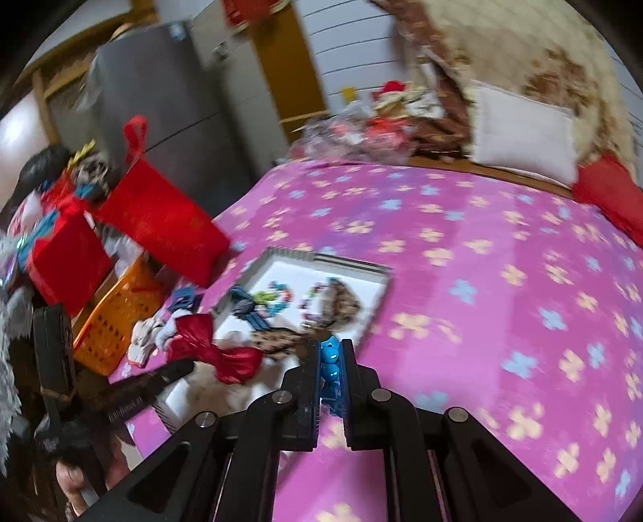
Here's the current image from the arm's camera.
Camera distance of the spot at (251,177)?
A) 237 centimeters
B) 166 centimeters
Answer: B)
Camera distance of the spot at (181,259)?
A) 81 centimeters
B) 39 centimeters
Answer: B)
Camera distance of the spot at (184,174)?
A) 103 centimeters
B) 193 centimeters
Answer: A)
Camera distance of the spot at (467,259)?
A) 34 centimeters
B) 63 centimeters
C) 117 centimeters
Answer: A)
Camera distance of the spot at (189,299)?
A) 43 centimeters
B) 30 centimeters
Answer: A)
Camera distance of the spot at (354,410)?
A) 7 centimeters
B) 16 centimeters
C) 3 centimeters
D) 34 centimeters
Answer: A)
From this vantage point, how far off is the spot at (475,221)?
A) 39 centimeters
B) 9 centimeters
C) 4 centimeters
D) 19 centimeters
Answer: A)
